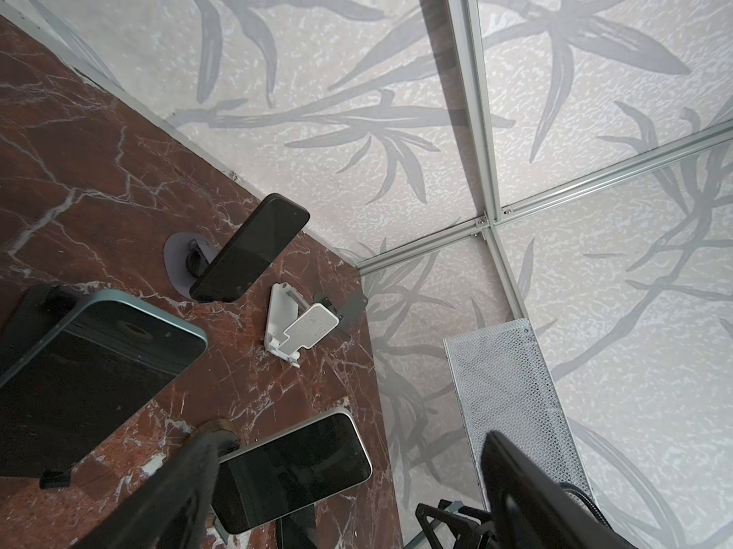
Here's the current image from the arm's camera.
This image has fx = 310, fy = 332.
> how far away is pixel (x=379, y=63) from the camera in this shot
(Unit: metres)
Around 0.423 metres.
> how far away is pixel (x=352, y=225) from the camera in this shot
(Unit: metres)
Around 0.755 metres.
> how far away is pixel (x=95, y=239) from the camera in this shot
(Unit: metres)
Around 0.280 metres.
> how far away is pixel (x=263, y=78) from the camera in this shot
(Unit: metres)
Around 0.407 metres.
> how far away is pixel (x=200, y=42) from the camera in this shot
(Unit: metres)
Around 0.354 metres.
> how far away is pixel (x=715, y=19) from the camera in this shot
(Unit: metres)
Around 0.463 metres.
